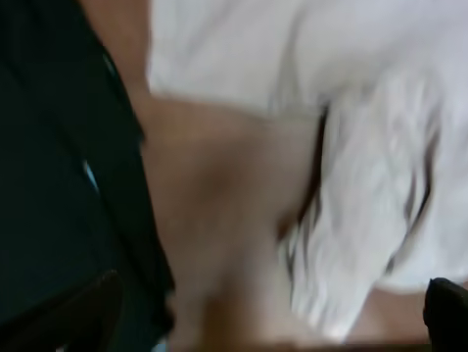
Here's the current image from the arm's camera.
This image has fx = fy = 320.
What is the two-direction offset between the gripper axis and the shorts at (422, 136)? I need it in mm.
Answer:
184 millimetres right, 58 millimetres down
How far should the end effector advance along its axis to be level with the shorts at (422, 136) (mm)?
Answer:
310 millimetres
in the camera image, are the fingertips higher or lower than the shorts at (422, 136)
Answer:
lower
